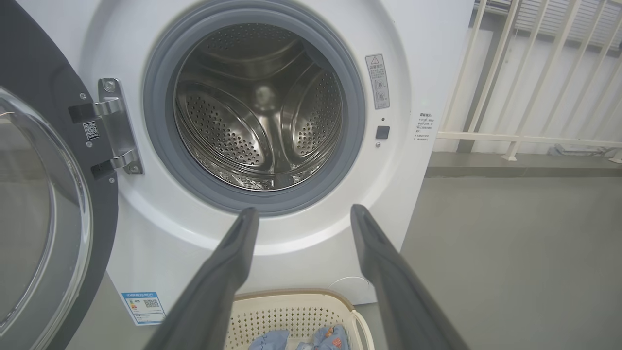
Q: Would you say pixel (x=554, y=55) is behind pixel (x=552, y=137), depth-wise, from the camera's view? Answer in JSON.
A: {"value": false}
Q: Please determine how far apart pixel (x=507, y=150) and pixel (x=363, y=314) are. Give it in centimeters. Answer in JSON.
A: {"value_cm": 162.1}
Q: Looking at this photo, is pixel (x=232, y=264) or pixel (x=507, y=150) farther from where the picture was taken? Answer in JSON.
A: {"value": "pixel (x=507, y=150)"}
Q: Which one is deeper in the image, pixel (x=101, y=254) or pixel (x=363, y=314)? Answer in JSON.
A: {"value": "pixel (x=363, y=314)"}
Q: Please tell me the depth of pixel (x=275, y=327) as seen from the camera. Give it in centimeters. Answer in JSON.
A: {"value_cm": 52.0}
